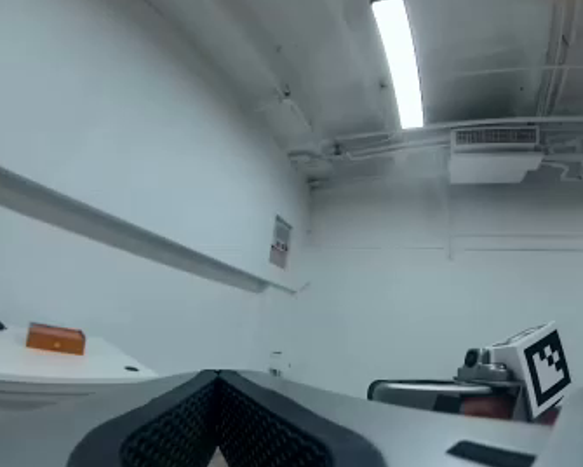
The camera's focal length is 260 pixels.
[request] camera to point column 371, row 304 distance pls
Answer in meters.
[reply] 3.06
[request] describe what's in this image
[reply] A wide, upward-tilted view of a white-walled room with gripper fingers at the bottom, an orange-brown box on a white surface at left, and a black-and-white marker at right.
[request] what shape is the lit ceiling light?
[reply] long thin rectangle
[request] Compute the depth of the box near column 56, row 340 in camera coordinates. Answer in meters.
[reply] 0.72
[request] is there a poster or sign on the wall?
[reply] Yes, a small one is on the left wall near the corner.
